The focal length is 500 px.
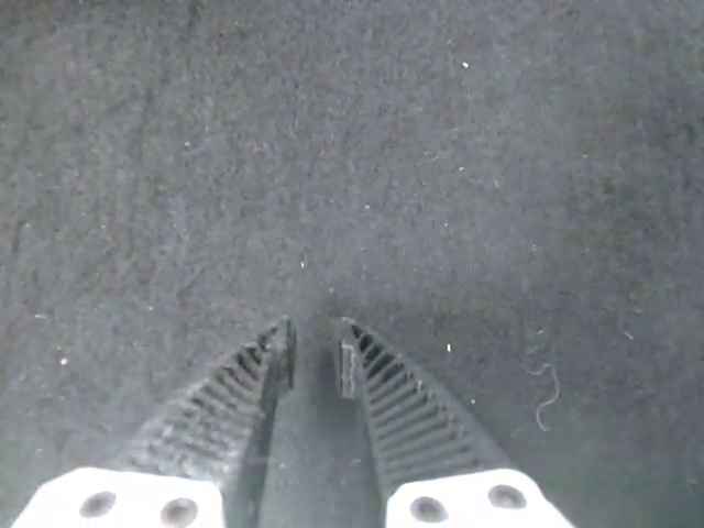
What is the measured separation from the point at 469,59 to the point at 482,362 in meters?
0.089

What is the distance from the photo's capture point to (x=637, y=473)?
139 mm

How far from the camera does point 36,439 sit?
141 millimetres

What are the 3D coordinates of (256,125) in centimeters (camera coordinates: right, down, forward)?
(-2.6, -3.9, 14.8)

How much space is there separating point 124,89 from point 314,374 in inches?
3.95

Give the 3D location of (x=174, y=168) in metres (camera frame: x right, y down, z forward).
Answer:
(-0.050, -0.026, 0.147)

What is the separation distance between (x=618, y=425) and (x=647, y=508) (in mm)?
24

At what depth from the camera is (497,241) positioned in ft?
0.478

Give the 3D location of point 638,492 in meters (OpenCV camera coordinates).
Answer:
(0.081, 0.065, 0.139)

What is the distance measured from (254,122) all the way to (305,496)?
0.108 metres

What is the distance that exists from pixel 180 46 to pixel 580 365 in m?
0.149

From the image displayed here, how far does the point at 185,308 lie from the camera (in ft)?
0.472

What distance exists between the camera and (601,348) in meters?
0.143

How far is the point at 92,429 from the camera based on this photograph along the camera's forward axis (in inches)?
5.56

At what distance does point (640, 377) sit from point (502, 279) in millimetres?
47

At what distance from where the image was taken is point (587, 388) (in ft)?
0.465

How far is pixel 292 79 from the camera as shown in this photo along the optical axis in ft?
0.489

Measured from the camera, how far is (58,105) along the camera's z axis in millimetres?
148
